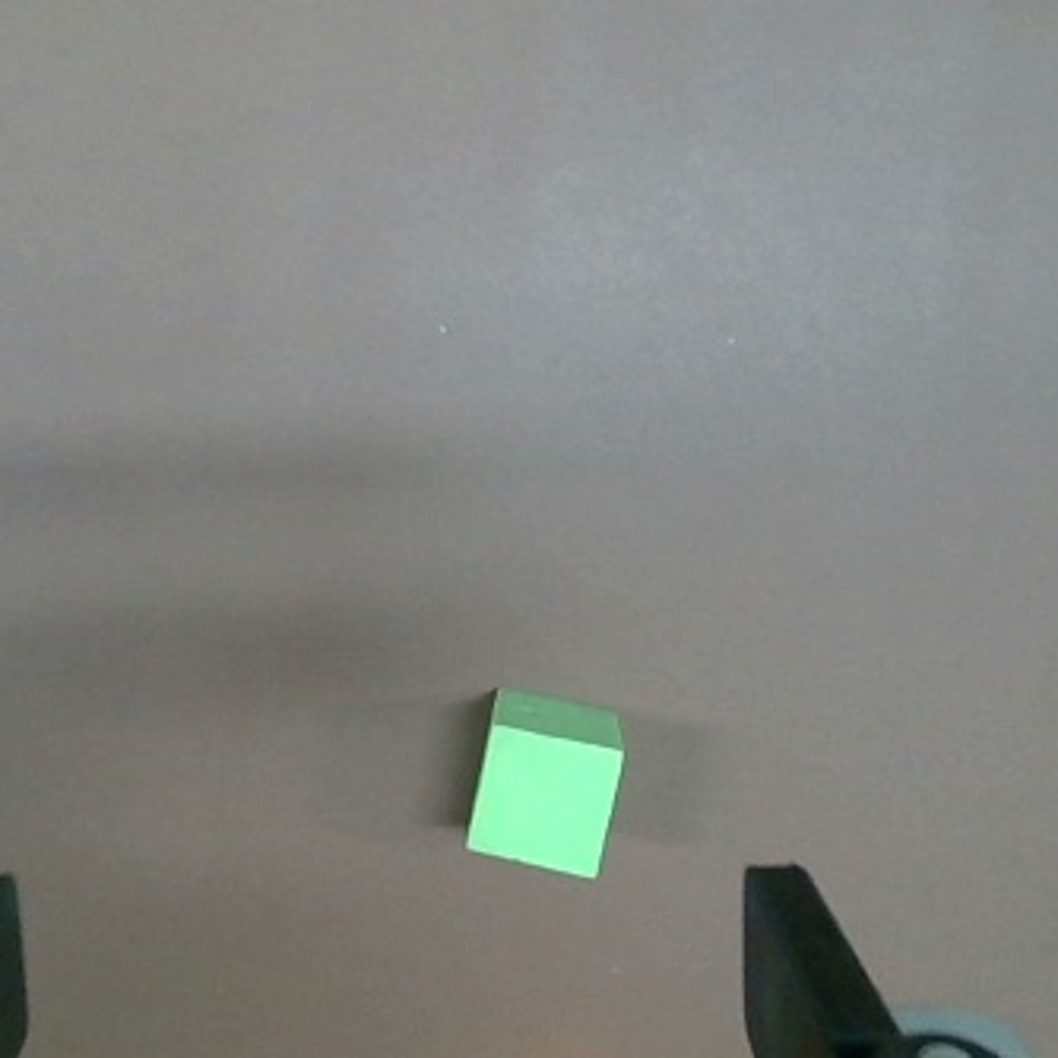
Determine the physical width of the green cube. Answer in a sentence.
The true width of the green cube is 59 mm.

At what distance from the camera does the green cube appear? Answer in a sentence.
In camera coordinates, the green cube has a depth of 544 mm.

